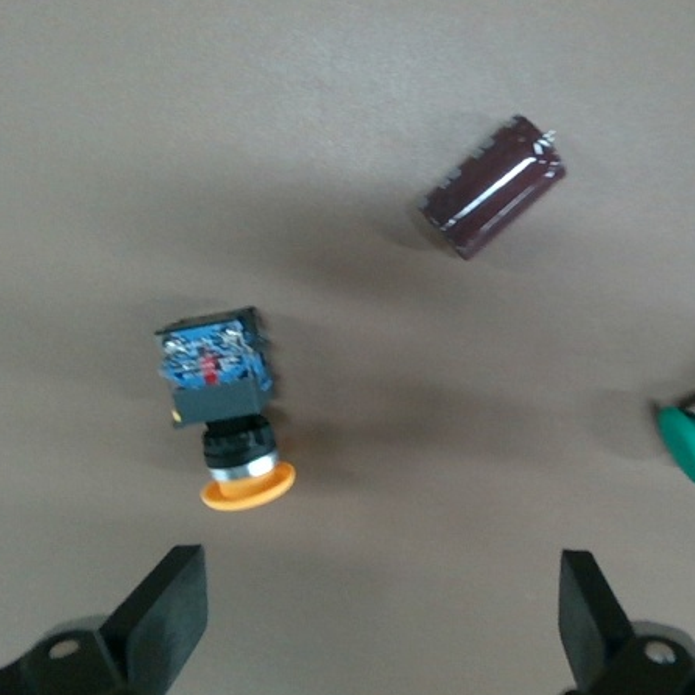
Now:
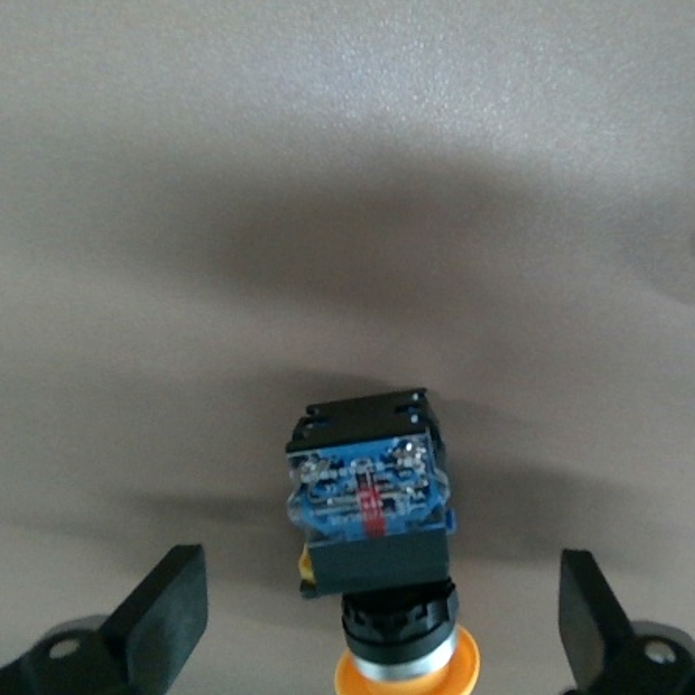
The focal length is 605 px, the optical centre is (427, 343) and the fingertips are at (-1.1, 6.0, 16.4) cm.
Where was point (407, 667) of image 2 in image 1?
[240, 469]
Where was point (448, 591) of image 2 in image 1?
[262, 425]
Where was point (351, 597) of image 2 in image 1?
[205, 432]
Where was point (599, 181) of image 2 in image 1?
[343, 175]
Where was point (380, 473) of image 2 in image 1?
[211, 346]
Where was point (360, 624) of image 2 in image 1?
[209, 445]
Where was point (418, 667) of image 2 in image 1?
[246, 470]
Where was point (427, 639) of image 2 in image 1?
[250, 452]
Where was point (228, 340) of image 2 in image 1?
[127, 277]
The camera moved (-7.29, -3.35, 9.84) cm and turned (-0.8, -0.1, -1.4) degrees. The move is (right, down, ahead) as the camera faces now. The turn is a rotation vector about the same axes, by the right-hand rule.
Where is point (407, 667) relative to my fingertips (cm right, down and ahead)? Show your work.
Match in image 1: (240, 469)
Lens distortion: small
Corrected for the turn = (240, 469) rotated by (0.8, 0.1, 1.4) degrees = (239, 456)
Parallax in y = 456 - 667 = -211 px
Pixels from centre = 456 - 343 = 113 px
Depth = (focal length * move down - pixels from centre * move ahead) / parallax = (605 * (-3.35) - 113 * 9.84) / (-211) = (-2026.75 - 1111.92) / (-211) = -3138.67 / (-211) = 14.9 cm
Right of the camera = (x - centre x) * depth / focal length = (407 - 427) * 14.9 / 605 = -0.5 cm
Down from the camera = (y - centre y) * depth / focal length = (667 - 343) * 14.9 / 605 = 8.0 cm
Offset = (right, down, depth) - fingertips = (-0.5, 8.0, 14.9) - (-1.1, 6.0, 16.4) = (0.6, 2.0, -1.5) cm
Is that point where the fingertips would close? no
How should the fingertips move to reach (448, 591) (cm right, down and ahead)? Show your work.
Match in image 1: (262, 425)
Lens distortion: small
Corrected for the turn = (262, 425) rotated by (0.8, 0.1, 1.4) degrees = (262, 412)
Parallax in x = 262 - 448 = -186 px
Pixels from centre = 262 - 427 = -165 px
Depth = (focal length * move right - pixels from centre * move ahead) / parallax = (605 * (-7.29) - (-165) * 9.84) / (-186) = (-4410.45 - (-1623.6)) / (-186) = -2786.85 / (-186) = 15.0 cm
Right of the camera = (x - centre x) * depth / focal length = (448 - 427) * 15.0 / 605 = 0.5 cm
Down from the camera = (y - centre y) * depth / focal length = (591 - 343) * 15.0 / 605 = 6.1 cm
Offset = (right, down, depth) - fingertips = (0.5, 6.1, 15.0) - (-1.1, 6.0, 16.4) = (1.6, 0.1, -1.4) cm
Is that point where the fingertips would close? yes
